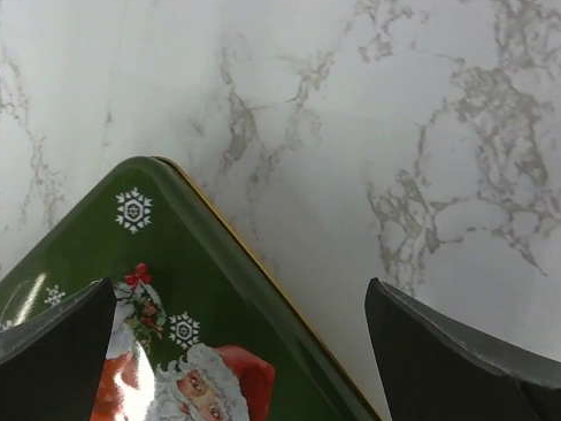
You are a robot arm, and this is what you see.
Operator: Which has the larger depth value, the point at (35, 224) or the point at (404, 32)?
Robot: the point at (35, 224)
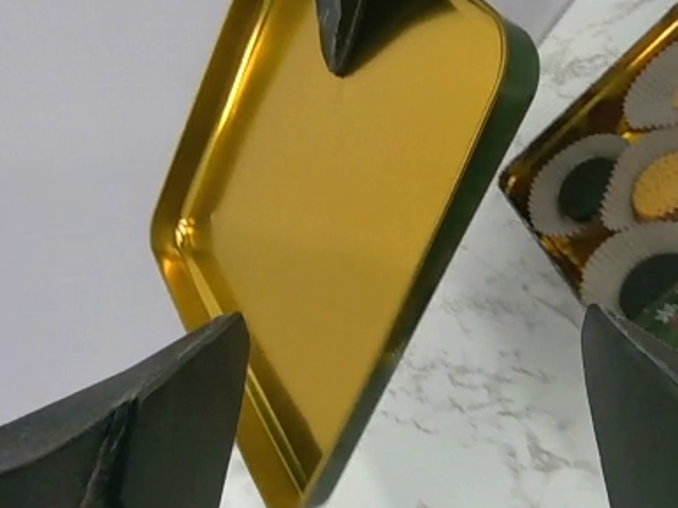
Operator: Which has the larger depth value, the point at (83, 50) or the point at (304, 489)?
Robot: the point at (83, 50)
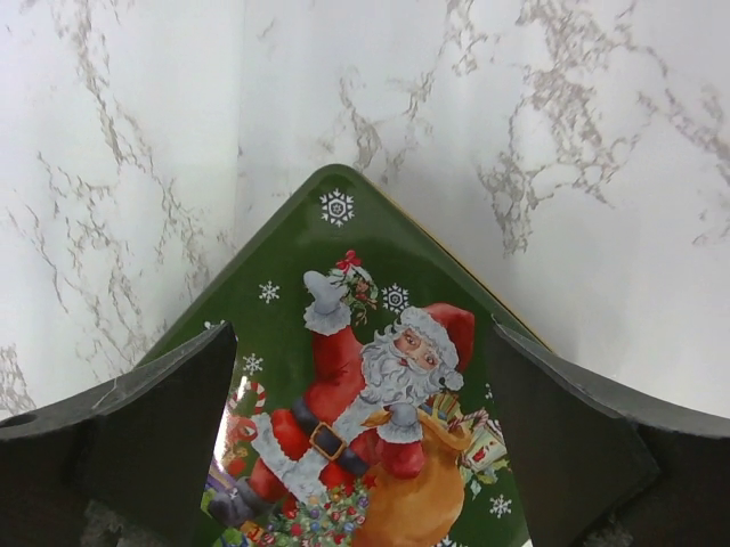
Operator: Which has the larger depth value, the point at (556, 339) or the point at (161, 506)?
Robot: the point at (556, 339)
